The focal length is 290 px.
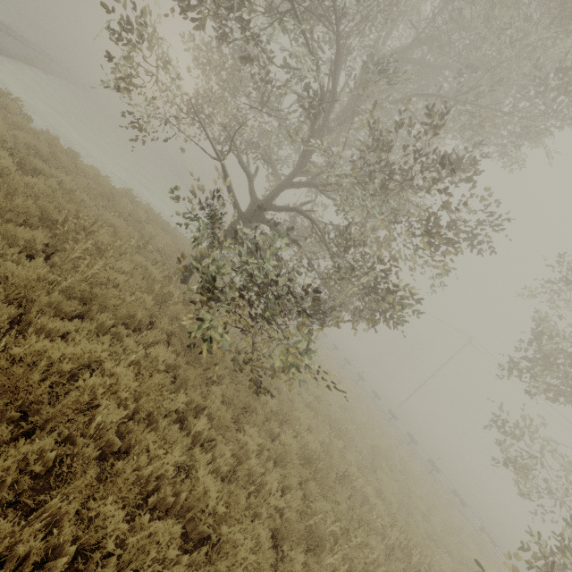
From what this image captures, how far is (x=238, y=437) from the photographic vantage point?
5688 millimetres

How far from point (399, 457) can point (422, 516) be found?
452cm

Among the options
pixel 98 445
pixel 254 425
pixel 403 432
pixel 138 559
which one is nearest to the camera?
pixel 138 559

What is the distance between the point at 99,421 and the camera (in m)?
3.74

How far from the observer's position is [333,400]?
1327 centimetres

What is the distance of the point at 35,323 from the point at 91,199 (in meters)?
7.09

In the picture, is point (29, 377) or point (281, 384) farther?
point (281, 384)

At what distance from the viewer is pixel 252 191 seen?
384 inches

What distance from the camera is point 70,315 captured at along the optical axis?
5156 millimetres

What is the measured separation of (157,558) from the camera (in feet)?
9.93

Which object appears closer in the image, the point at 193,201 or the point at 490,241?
the point at 490,241

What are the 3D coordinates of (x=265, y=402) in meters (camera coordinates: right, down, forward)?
(-0.55, 3.17, 7.79)

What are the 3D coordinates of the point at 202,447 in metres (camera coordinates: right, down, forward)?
(-1.55, 2.99, 5.30)

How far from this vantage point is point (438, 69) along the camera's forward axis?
984 centimetres

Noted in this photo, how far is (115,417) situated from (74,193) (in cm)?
783

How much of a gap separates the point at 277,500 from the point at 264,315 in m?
3.25

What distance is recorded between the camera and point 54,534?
2.55 m

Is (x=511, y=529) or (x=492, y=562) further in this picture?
(x=511, y=529)

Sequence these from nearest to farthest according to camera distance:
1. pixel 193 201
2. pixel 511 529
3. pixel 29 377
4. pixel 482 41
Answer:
pixel 29 377, pixel 482 41, pixel 511 529, pixel 193 201

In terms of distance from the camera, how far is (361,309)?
713cm
